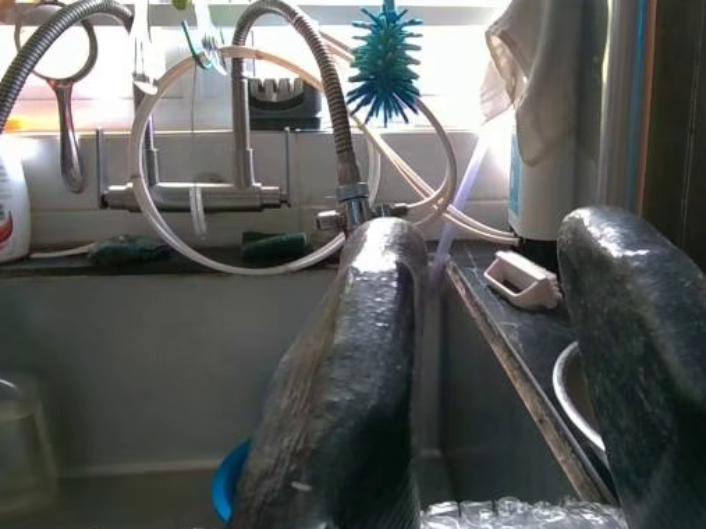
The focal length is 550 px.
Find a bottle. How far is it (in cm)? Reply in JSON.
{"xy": [4, 216], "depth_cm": 55.6}
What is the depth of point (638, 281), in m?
0.07
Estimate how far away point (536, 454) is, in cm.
26.4
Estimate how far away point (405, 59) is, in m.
0.42
